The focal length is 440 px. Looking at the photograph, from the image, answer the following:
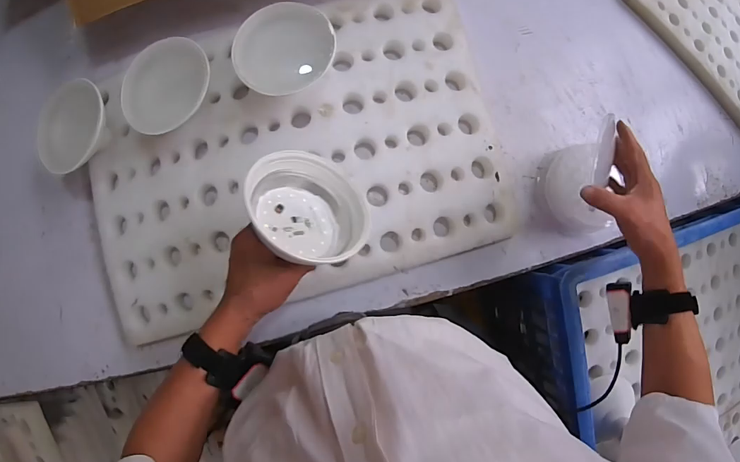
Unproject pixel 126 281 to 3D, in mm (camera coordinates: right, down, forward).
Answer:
(-331, 66, 518)

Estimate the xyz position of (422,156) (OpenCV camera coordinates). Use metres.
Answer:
(0.065, -0.094, 0.540)

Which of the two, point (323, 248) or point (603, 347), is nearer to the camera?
point (323, 248)

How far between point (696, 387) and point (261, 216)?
448 mm

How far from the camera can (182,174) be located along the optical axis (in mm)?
525

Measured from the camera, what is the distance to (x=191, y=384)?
34.9 centimetres

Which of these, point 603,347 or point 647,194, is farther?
point 603,347

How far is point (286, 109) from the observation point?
534 millimetres

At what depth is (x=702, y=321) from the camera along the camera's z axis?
56.9 centimetres

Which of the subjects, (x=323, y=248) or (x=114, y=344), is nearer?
(x=323, y=248)

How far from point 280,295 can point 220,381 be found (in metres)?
0.103

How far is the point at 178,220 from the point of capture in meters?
0.524

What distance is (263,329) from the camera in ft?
1.811

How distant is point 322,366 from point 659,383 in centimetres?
32.5

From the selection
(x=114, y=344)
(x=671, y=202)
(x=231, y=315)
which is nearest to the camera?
(x=231, y=315)

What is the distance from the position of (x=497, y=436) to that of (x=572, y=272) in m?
0.327

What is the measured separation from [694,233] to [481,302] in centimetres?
47.6

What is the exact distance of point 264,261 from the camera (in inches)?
15.48

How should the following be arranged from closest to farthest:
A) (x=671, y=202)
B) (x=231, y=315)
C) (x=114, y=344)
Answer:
(x=231, y=315) → (x=114, y=344) → (x=671, y=202)

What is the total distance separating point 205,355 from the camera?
0.368m

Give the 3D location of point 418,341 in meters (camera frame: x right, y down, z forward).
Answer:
(0.038, 0.090, 0.347)

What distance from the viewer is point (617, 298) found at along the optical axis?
0.414 m

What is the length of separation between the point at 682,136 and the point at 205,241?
778 mm
